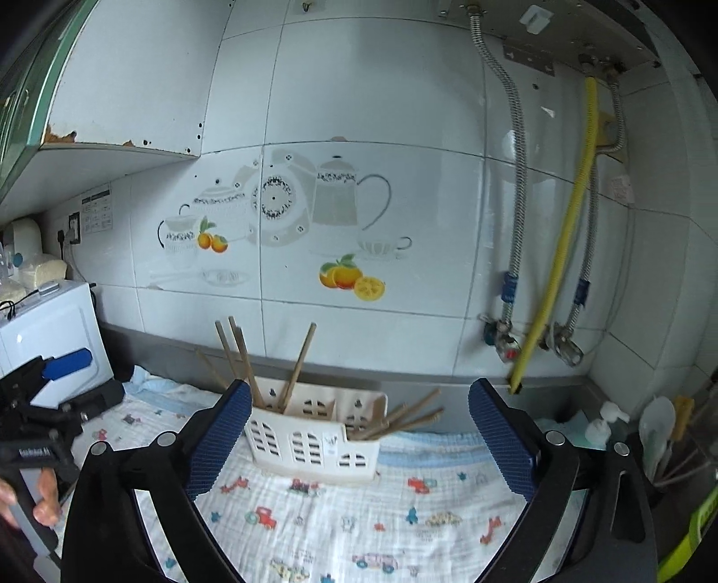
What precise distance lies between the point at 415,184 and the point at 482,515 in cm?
49.2

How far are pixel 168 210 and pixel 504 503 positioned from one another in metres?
0.755

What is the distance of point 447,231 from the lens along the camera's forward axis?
0.377 metres

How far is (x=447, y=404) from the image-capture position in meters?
0.442

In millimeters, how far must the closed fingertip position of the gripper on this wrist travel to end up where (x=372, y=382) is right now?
328

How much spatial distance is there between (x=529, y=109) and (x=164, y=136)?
1.818ft

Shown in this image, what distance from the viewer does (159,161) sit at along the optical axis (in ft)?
1.083

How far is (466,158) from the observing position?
0.337 meters

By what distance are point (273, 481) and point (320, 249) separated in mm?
362

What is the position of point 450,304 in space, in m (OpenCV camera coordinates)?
(0.143, -0.001, 0.412)

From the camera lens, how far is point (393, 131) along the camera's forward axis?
0.336 m

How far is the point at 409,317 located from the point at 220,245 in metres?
0.333

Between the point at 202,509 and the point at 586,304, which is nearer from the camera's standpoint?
the point at 202,509

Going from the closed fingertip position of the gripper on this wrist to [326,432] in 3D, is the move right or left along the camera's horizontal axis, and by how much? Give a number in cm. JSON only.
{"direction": "left", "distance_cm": 3.9}

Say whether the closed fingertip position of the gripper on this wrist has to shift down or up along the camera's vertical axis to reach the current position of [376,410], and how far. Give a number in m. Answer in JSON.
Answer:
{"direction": "down", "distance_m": 0.107}

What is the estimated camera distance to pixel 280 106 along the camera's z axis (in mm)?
333

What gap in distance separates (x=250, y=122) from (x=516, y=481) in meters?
0.497

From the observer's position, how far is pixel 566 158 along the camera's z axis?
0.307 m

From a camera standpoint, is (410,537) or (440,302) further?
(440,302)

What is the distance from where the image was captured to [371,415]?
0.369 meters

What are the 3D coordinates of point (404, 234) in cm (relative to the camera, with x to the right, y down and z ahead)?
(6.7, -10.1, 38.5)

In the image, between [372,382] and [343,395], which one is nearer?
[343,395]

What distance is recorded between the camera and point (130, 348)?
502 mm

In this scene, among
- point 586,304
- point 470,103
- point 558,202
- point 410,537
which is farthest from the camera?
point 586,304

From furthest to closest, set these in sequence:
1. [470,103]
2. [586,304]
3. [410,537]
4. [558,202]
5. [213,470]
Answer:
[586,304]
[558,202]
[470,103]
[410,537]
[213,470]

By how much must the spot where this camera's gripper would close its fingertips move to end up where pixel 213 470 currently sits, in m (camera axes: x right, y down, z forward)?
(-0.051, 0.021, -0.056)

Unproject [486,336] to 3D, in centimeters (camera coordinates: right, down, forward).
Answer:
(20.8, 5.1, 41.4)
